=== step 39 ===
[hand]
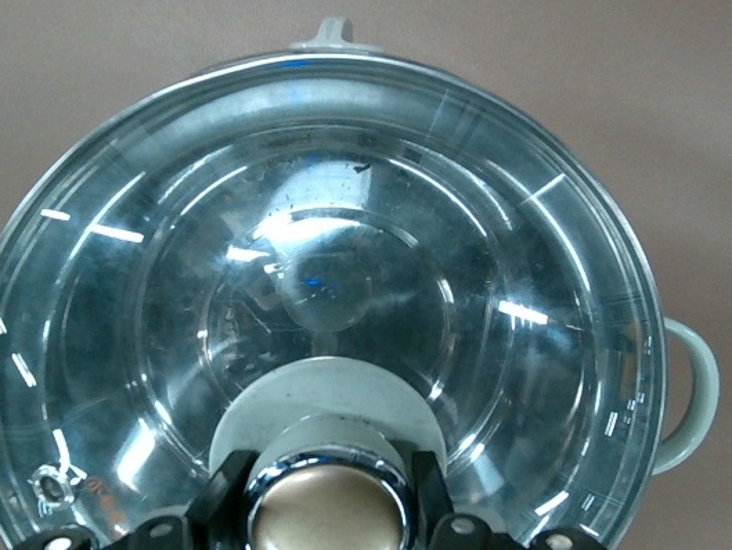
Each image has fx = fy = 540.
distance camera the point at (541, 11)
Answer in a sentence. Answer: The point at (541, 11) sits about 29.5 centimetres away.
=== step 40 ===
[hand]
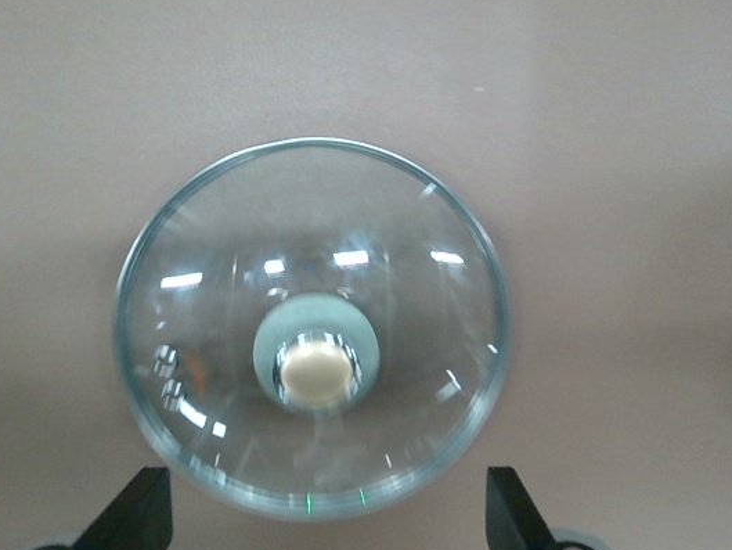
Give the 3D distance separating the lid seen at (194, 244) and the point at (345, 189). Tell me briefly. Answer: Close to 9.6 centimetres.
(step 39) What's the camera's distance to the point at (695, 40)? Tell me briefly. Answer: About 30.4 centimetres from the camera.
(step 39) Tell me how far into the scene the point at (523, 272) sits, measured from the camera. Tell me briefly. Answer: 21.8 centimetres from the camera.
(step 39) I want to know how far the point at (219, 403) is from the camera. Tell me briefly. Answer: Looks like 22.8 centimetres.
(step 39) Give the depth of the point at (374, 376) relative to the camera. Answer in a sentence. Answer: The depth is 16.8 centimetres.
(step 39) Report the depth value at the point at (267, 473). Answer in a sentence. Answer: The camera is 13.9 centimetres from the point at (267, 473).
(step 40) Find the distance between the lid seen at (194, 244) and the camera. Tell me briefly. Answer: 32.0 centimetres.
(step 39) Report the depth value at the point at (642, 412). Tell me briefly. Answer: Maybe 20.9 centimetres.
